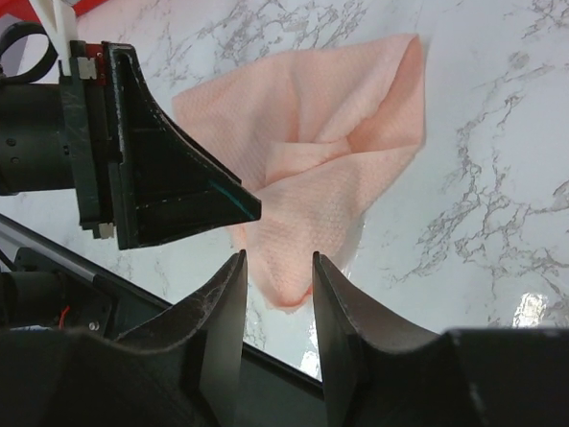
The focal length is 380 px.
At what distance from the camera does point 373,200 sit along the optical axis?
1.001 ft

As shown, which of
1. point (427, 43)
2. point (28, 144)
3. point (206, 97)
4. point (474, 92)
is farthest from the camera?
point (206, 97)

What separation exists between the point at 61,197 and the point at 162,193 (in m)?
0.37

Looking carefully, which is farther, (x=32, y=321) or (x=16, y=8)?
(x=16, y=8)

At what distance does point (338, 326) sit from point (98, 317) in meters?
0.41

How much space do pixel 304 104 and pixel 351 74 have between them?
4.8cm

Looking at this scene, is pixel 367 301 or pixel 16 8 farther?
pixel 16 8

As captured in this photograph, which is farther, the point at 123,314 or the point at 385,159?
the point at 123,314

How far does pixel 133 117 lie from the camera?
0.581 ft

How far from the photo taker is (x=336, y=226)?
0.946 feet

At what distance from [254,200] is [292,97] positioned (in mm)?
149

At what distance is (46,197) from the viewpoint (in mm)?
502

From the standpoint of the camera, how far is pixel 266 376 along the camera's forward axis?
0.33m

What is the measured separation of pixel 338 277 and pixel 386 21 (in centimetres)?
28.4

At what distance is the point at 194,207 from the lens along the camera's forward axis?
213mm

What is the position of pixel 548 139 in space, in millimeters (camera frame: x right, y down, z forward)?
(183, -51, 257)

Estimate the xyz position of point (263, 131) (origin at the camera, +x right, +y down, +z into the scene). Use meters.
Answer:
(-0.019, -0.073, 0.336)

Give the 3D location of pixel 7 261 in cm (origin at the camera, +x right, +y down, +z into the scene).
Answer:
(-36.0, 6.2, 48.1)

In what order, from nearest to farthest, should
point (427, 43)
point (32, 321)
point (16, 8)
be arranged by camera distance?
1. point (427, 43)
2. point (32, 321)
3. point (16, 8)

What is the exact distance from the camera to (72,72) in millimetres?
164

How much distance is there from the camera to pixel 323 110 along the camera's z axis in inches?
12.98

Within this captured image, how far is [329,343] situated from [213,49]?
381 mm

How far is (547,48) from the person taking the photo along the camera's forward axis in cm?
26.4
